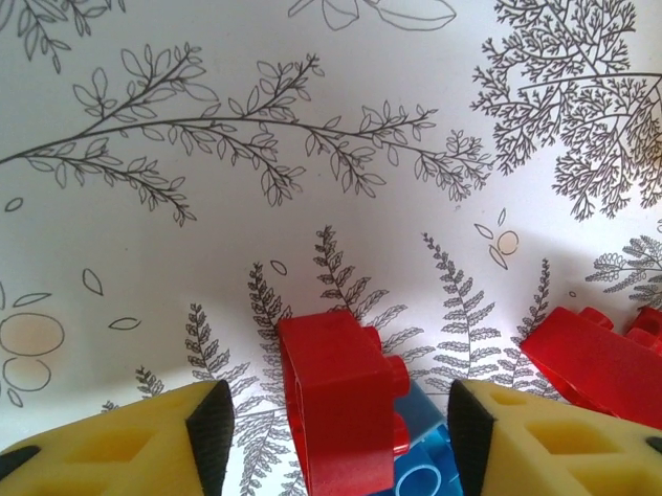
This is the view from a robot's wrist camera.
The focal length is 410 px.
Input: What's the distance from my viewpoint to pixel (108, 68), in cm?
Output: 8.4
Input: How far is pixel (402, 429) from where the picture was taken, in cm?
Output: 9.3
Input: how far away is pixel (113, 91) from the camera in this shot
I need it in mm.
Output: 85
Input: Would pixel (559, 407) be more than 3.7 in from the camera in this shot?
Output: No
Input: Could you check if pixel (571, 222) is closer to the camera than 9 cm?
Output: No
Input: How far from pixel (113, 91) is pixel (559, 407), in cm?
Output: 10.7
